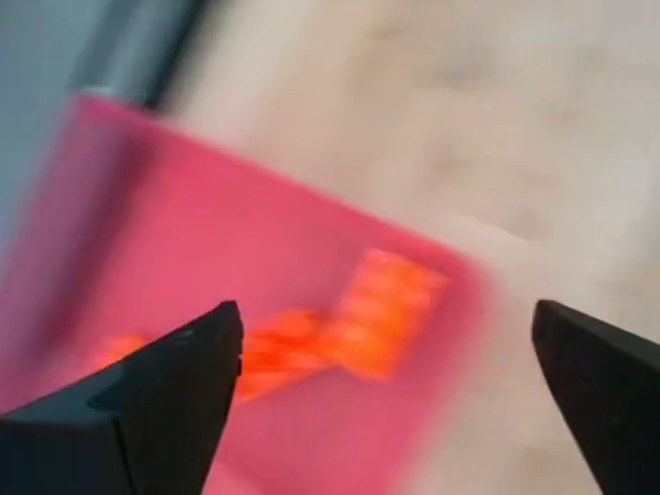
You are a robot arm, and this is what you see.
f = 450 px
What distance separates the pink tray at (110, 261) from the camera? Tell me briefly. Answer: It's about 31.7 cm away.
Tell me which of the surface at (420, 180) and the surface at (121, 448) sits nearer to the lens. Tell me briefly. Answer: Looks like the surface at (121, 448).
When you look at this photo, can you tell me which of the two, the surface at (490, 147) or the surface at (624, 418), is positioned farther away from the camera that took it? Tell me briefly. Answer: Probably the surface at (490, 147).
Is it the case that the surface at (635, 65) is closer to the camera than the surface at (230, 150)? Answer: Yes.
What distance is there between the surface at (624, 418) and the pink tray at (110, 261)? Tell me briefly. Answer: 31.8 cm
